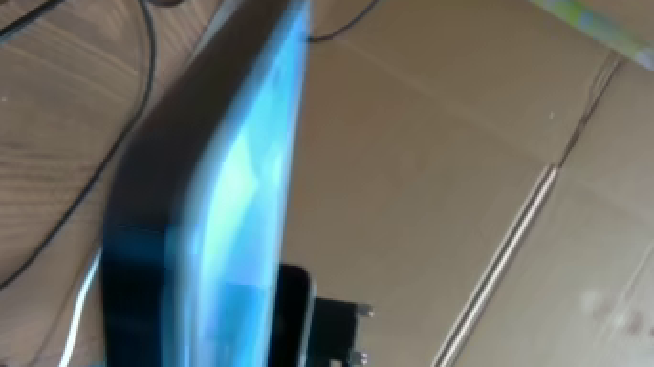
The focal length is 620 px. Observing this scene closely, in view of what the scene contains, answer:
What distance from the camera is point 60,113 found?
0.43 meters

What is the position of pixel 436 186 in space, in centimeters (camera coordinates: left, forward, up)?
(-17.6, 98.6, -0.5)

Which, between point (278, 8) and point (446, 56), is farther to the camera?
point (446, 56)

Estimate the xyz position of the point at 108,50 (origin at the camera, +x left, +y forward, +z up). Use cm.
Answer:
(15.4, 44.7, 9.4)

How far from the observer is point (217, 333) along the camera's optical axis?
0.07 meters

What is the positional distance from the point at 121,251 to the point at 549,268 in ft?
3.27

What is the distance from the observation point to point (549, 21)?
0.99 metres

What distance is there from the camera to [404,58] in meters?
1.00

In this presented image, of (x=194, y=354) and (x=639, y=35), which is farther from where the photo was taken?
(x=639, y=35)

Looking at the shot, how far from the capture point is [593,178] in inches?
38.28

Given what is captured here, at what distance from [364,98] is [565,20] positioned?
0.35m

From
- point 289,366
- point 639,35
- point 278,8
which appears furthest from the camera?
point 639,35

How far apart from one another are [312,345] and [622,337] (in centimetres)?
88.7

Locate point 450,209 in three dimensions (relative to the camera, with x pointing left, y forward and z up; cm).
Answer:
(-19.7, 98.2, -4.1)

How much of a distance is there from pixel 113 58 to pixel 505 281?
0.71m

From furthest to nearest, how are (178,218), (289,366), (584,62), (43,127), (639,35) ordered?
(584,62)
(639,35)
(43,127)
(289,366)
(178,218)

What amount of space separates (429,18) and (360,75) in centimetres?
14.6

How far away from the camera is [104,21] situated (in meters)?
0.42

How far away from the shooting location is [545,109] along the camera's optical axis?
985mm

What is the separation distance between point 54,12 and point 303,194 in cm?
64.7

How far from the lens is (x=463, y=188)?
98.4 cm

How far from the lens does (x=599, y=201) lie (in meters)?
0.97

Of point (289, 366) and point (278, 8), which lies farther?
point (289, 366)
